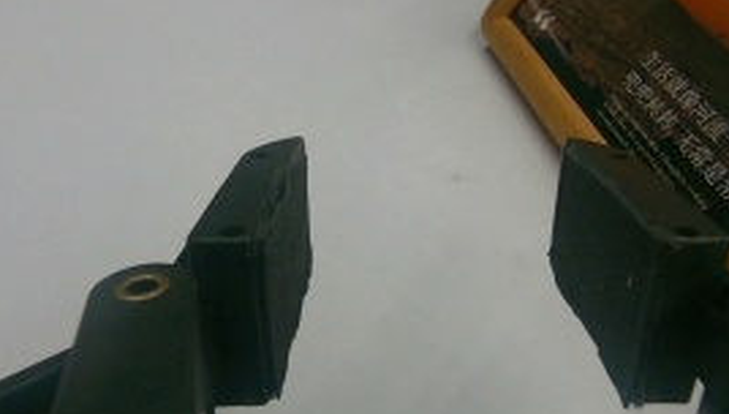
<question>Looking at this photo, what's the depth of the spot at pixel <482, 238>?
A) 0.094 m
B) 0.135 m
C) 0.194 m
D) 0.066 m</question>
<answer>C)</answer>
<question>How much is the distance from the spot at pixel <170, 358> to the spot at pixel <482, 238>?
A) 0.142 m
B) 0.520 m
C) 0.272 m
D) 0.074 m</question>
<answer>A)</answer>
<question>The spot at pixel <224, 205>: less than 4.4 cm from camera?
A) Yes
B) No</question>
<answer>B)</answer>
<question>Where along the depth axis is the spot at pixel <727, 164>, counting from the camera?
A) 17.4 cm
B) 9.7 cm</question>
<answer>A)</answer>
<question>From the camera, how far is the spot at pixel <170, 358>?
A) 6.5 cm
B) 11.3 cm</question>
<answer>A)</answer>
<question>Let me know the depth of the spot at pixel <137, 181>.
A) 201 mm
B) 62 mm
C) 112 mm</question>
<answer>A)</answer>
